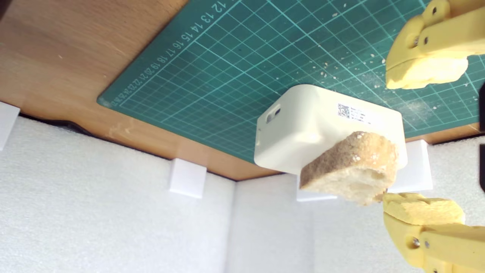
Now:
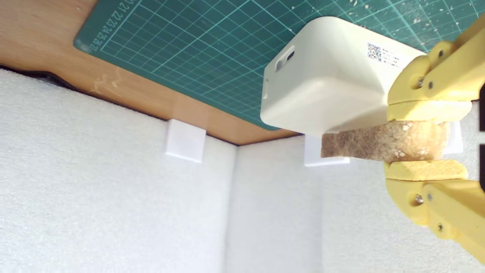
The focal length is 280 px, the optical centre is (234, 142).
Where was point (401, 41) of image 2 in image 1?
[367, 100]
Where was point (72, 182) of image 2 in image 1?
[84, 219]
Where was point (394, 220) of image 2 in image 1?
[377, 251]
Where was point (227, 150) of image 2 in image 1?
[226, 186]
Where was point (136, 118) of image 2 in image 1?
[143, 159]
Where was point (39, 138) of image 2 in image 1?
[58, 179]
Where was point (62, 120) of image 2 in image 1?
[78, 162]
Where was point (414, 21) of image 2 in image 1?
[375, 86]
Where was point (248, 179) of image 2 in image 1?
[246, 214]
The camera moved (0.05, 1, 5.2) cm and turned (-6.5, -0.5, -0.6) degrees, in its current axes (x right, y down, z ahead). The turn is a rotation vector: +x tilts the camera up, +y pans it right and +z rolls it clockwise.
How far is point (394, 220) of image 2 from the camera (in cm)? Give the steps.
In image 1: (377, 251)
Lens distortion: small
Without the rotation = (377, 251) rotated by (6.5, 0.5, 0.6) degrees = (374, 218)
Shift in x = 374 - 394 = -20 px
Pixels from centre = 374 - 234 = 140 px
Depth = (focal length * move right - pixels from centre * move ahead) / shift = (280 * 0.05 - 140 * 5.2) / (-20) = (14 - 728) / (-20) = -714 / (-20) = 35.7 cm
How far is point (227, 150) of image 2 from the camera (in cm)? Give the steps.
In image 1: (226, 186)
Lens distortion: small
Without the rotation = (226, 186) rotated by (6.5, 0.5, 0.6) degrees = (228, 154)
Shift in y = 154 - 150 = 4 px, too small to triangulate
Depth: about 60.1 cm
